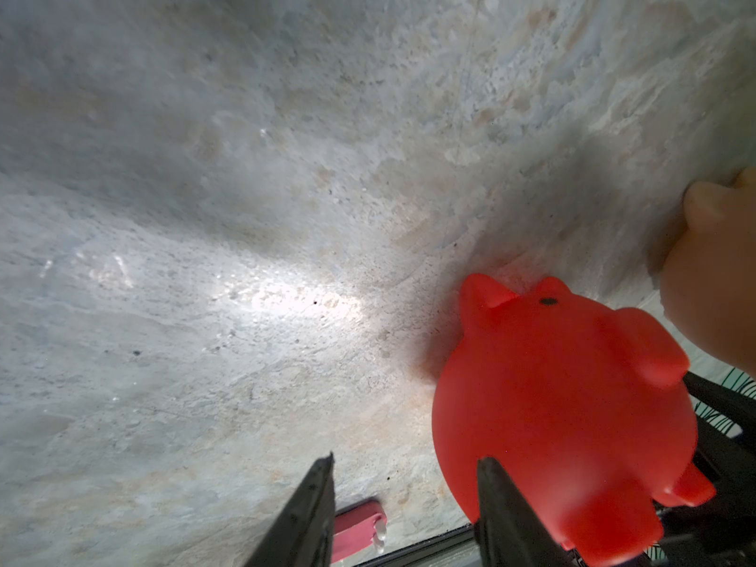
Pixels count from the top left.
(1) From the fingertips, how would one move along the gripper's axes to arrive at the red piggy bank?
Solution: 5.7 cm right, then 0.5 cm up, then 2.3 cm forward
